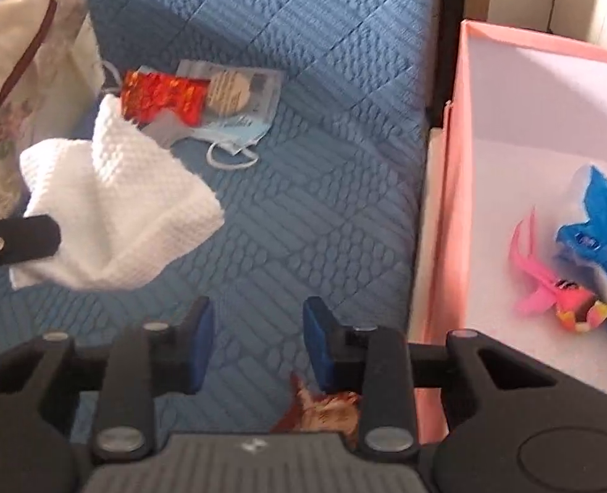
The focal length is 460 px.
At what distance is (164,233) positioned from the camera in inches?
8.34

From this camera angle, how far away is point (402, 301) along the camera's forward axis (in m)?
0.317

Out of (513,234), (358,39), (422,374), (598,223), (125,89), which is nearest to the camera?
(422,374)

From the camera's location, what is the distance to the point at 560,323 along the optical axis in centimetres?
28.8

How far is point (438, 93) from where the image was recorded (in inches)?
15.91

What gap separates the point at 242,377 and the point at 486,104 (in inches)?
12.11

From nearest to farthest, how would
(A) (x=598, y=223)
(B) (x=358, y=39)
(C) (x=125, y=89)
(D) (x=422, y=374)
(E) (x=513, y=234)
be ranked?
(D) (x=422, y=374), (A) (x=598, y=223), (E) (x=513, y=234), (B) (x=358, y=39), (C) (x=125, y=89)

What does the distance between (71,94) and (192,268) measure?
0.287 m

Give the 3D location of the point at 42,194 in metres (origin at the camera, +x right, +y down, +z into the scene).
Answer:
(-0.124, -0.023, 0.191)

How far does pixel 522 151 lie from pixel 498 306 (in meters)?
0.178

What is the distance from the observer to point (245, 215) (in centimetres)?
37.3

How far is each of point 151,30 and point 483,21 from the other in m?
0.685

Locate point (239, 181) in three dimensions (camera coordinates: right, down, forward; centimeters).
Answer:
(-5.6, -5.8, 39.8)

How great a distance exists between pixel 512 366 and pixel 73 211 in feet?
0.635

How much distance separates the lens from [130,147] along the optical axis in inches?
8.02

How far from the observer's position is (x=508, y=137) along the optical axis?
39.9 cm

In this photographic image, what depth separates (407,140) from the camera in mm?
420

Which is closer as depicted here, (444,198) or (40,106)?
(444,198)

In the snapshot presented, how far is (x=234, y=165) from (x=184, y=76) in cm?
13.9

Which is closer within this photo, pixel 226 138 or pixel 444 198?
pixel 444 198

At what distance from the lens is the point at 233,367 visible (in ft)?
0.945

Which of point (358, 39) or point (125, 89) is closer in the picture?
point (358, 39)

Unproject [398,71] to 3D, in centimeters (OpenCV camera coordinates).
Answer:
(9.0, -15.9, 39.3)
